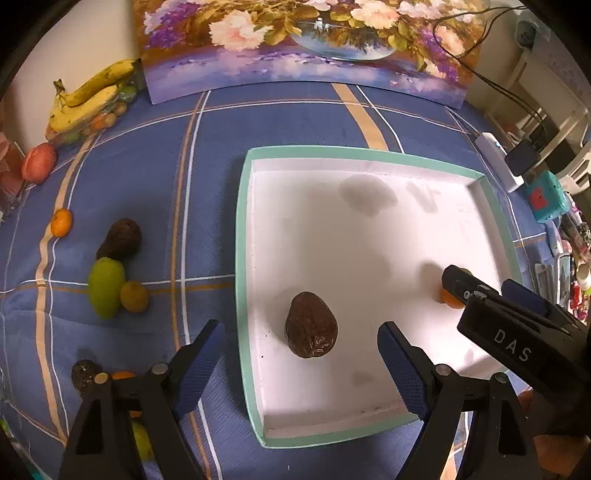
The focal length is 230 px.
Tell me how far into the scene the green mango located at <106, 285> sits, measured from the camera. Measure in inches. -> Around 5.1 inches.
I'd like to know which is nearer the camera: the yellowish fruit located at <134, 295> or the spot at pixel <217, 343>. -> The spot at pixel <217, 343>.
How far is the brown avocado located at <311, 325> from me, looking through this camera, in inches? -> Around 5.3 inches.
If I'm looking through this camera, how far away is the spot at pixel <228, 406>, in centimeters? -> Around 13.6 centimeters.
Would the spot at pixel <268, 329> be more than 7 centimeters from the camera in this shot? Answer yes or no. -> Yes.
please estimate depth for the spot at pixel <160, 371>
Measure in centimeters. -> Around 6.4 centimeters.
